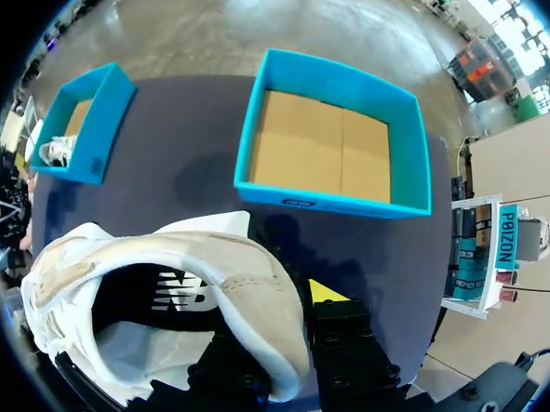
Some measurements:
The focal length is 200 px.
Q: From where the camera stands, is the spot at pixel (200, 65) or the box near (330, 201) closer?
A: the box near (330, 201)
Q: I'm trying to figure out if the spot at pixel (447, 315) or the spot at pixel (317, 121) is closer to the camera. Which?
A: the spot at pixel (317, 121)
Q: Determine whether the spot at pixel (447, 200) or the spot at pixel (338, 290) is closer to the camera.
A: the spot at pixel (338, 290)
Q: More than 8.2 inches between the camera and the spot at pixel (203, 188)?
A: yes
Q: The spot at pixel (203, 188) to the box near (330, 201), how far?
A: around 10.5 inches
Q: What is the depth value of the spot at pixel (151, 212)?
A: around 15.1 inches
